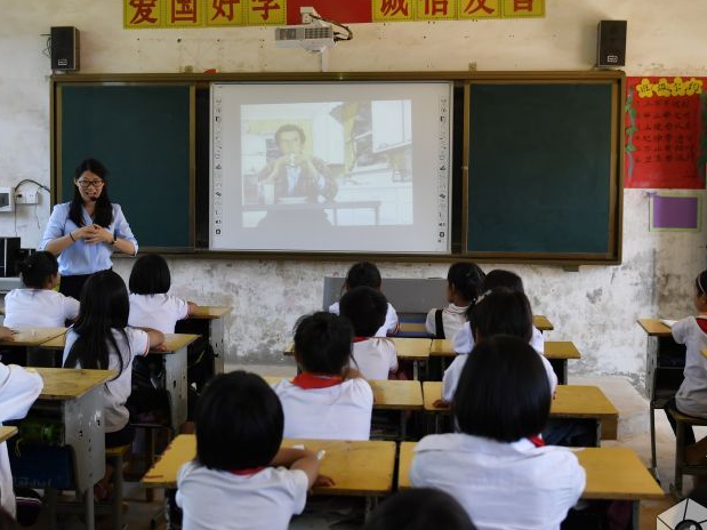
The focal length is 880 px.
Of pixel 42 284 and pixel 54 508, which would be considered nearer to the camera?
pixel 54 508

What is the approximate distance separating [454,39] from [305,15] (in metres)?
0.99

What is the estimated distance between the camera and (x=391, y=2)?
5746 mm

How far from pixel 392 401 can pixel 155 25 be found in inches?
159

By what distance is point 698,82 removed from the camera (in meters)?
5.64

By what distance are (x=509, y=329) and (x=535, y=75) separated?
11.0 ft

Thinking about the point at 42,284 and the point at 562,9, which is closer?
the point at 42,284

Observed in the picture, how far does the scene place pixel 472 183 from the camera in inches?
227

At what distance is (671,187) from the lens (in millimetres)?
5730

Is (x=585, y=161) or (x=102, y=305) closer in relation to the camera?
(x=102, y=305)

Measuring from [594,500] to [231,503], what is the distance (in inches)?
35.4

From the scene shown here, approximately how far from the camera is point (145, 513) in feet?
11.2

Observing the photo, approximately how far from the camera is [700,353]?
3.63 m

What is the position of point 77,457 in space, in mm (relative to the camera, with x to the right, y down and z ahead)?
(-841, 586, 2634)

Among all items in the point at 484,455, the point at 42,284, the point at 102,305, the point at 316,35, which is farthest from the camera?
the point at 316,35

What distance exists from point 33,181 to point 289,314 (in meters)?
2.05

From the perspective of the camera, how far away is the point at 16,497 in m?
2.67

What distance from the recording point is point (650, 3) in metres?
5.63

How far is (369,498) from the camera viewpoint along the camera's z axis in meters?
1.97

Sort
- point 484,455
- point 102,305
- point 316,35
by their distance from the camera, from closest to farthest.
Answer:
point 484,455 < point 102,305 < point 316,35

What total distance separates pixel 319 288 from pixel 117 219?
1.82 metres

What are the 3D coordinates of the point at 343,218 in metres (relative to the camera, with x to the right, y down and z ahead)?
(-0.07, -0.31, 5.91)

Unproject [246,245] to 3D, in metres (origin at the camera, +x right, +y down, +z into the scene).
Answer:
(-0.74, -0.14, 5.96)
